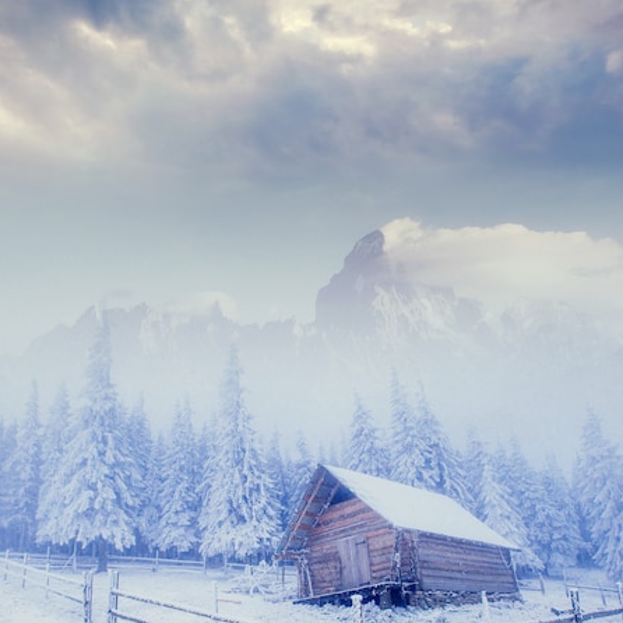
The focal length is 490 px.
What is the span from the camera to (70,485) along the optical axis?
3442cm

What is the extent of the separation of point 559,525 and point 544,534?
2.49 m

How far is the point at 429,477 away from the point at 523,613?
2001 cm

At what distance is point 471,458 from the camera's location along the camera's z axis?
51.6 meters

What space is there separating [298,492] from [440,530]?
30.1 meters

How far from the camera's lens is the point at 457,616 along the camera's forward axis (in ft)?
65.5

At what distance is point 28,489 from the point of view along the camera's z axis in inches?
1826

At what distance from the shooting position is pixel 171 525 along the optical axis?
43188mm

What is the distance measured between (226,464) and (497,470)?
31.2 m

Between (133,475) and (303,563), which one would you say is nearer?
(303,563)

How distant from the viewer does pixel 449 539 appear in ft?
80.0

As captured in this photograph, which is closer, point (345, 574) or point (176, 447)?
point (345, 574)

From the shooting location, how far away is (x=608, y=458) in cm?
4364

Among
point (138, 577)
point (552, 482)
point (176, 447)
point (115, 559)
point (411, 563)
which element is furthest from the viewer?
point (552, 482)

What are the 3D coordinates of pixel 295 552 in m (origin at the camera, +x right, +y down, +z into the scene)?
(-0.89, 13.34, 25.48)

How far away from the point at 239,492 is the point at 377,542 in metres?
19.9

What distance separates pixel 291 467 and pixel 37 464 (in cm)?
2726

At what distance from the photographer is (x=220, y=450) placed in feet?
137

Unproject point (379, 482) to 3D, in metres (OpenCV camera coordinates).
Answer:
(3.73, 9.68, 26.34)

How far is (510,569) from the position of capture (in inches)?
1163

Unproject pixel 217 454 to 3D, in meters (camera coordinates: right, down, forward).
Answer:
(-8.40, 13.02, 42.06)

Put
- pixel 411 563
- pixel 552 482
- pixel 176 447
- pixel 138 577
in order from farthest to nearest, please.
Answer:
pixel 552 482
pixel 176 447
pixel 138 577
pixel 411 563

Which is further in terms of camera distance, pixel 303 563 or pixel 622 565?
pixel 622 565
